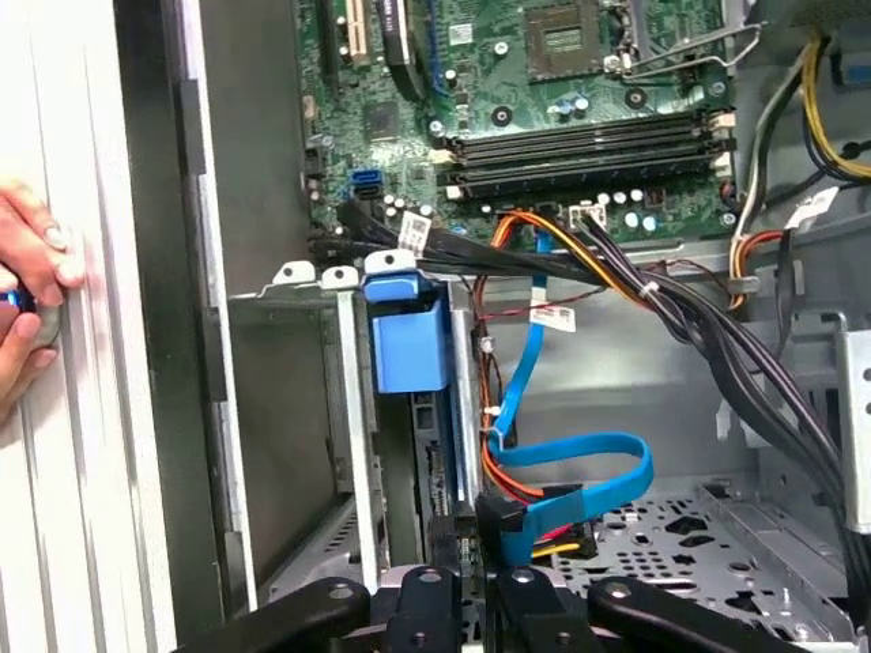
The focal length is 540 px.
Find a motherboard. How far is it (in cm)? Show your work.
Location: (460, 109)
Endpoints: (304, 121), (731, 121)
Size in pixels = 731 - 304 = 427 px
True size ≈ 24.1 cm
Distance = focal length × true size / size in pixels = 540 × 24.1 / 427 = 30.5 cm
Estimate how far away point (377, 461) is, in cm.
19.1
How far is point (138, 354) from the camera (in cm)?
37.3
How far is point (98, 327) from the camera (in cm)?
37.7
